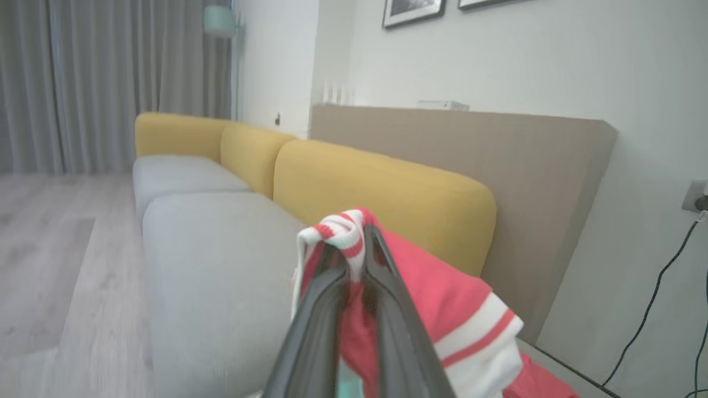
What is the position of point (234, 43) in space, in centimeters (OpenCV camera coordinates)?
(-136.7, -191.3, 299.9)

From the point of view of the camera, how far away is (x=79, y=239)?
4.605 ft

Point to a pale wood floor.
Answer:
(43, 249)

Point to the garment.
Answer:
[442,288]

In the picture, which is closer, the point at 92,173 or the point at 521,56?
the point at 521,56

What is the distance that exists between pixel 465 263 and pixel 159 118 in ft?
8.422

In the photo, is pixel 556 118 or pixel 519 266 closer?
pixel 556 118

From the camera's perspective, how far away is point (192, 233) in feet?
2.950

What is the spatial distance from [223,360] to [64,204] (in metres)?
2.228

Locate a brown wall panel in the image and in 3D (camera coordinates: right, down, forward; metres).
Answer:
(470,143), at (0.413, -0.244, 0.960)

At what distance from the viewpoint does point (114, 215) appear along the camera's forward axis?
5.730 feet

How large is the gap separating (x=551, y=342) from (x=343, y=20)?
207.8cm

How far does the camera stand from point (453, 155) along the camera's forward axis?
1014mm

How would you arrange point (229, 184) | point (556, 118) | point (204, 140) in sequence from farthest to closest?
point (204, 140) → point (229, 184) → point (556, 118)

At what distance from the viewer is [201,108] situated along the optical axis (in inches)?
121.24

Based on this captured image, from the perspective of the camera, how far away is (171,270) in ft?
2.374

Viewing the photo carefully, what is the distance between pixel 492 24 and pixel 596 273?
3.471 ft

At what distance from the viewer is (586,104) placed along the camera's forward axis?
890 mm

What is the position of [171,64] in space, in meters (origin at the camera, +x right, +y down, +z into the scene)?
(-1.936, -1.558, 2.763)

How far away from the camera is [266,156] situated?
1595 millimetres
